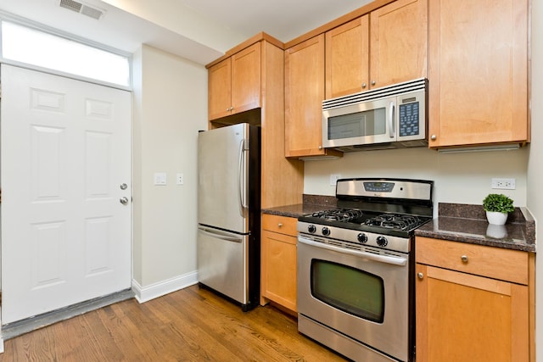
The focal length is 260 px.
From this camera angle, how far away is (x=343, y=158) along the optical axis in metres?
2.50

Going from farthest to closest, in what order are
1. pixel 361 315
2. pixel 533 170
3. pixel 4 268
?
pixel 4 268
pixel 361 315
pixel 533 170

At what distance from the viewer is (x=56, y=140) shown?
2213 millimetres

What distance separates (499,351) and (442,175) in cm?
112

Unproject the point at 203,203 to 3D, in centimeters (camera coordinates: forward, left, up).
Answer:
(270, 71, -24)

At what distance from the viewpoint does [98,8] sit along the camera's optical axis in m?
1.94

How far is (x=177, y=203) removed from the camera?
8.98 feet

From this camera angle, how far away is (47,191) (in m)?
2.18

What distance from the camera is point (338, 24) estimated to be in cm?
213

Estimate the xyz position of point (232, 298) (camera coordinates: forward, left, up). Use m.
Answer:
(2.40, 0.37, -1.10)

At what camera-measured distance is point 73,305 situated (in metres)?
2.32

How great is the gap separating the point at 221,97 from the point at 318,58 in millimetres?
1125

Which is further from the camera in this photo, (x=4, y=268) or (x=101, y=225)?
(x=101, y=225)

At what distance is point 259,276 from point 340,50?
2.09m

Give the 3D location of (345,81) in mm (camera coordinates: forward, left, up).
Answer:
(2105, -606, 810)

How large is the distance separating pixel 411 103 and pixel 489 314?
4.15ft

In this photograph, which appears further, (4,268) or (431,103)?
(4,268)

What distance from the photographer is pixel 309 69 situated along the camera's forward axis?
2.34 m

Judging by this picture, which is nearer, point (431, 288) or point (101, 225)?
point (431, 288)

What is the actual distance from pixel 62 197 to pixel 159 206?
2.59 feet

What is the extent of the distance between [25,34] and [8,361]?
242 centimetres

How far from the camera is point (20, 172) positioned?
6.76 ft

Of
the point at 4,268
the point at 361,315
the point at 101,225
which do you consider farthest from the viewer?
the point at 101,225
